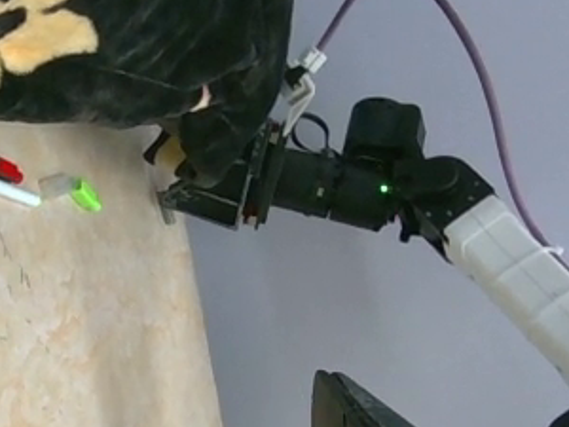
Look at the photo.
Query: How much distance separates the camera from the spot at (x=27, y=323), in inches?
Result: 20.3 in.
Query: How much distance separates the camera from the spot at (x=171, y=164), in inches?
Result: 29.8 in.
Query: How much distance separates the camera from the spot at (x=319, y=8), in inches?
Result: 36.7 in.
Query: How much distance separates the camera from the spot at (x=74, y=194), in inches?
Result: 24.2 in.
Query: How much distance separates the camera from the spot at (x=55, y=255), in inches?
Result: 22.6 in.
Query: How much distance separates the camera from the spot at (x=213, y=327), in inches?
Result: 36.9 in.
